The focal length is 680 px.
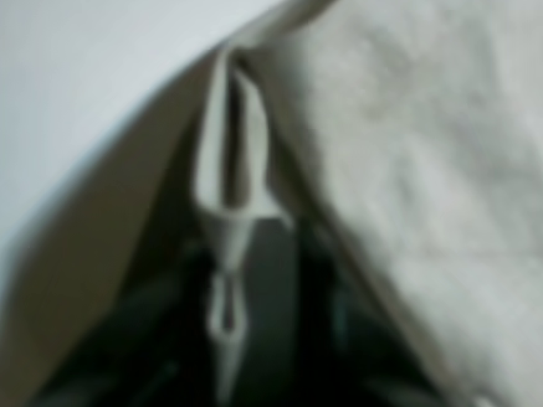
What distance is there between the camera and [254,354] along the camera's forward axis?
0.095m

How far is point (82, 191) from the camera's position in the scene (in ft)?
0.446

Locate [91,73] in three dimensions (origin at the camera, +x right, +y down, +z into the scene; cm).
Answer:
(-3.7, -2.6, 14.1)

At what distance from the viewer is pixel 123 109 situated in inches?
5.61

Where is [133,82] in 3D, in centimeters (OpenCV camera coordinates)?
(-2.9, -2.5, 14.4)

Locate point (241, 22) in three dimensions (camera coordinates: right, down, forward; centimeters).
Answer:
(-0.7, -3.9, 15.5)

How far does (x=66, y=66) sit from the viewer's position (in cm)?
13.9

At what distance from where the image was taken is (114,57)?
144 mm

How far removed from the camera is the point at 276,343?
0.096m

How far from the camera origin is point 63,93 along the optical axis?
0.138 metres

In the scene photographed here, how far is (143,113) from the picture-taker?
0.473 feet

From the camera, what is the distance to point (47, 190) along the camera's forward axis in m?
0.133
